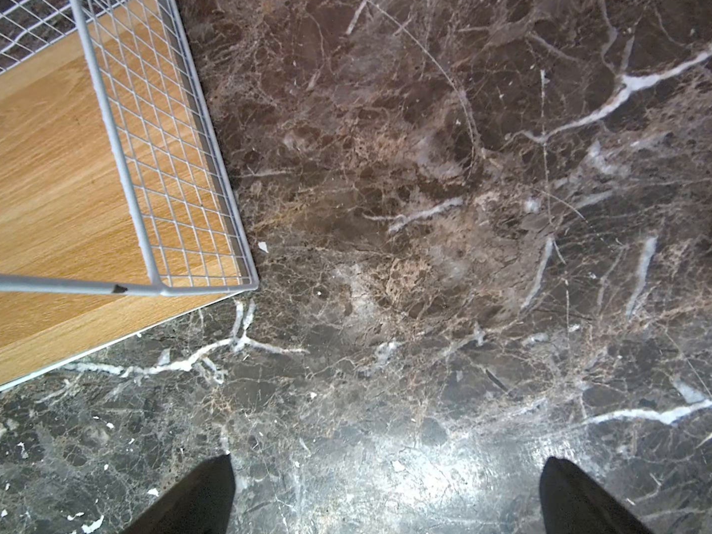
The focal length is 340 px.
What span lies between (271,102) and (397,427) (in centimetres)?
21.2

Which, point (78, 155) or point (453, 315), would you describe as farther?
point (78, 155)

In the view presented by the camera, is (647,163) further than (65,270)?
No

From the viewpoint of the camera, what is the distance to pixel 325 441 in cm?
21.8

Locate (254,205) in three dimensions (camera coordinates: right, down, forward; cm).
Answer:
(-6.6, -3.8, 23.3)

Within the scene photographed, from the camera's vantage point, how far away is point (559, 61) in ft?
0.624

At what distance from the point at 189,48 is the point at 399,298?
0.700ft

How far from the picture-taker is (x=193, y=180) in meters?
0.207

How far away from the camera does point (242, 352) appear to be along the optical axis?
0.233 m

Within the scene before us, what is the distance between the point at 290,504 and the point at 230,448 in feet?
0.177

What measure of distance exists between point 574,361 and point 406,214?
0.128 m

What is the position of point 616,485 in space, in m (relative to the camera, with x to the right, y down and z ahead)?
(0.151, 0.118, 0.176)

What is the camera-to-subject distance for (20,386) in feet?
0.900

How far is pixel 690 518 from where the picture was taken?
0.167 metres

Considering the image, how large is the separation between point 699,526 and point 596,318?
122 millimetres

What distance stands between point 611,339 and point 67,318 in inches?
13.88

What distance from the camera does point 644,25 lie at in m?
0.180

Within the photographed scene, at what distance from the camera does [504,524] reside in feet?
0.625

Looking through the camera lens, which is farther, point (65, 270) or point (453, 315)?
point (65, 270)

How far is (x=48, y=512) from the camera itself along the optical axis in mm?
267

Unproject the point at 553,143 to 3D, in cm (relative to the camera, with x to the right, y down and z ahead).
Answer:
(11.6, -6.7, 19.0)
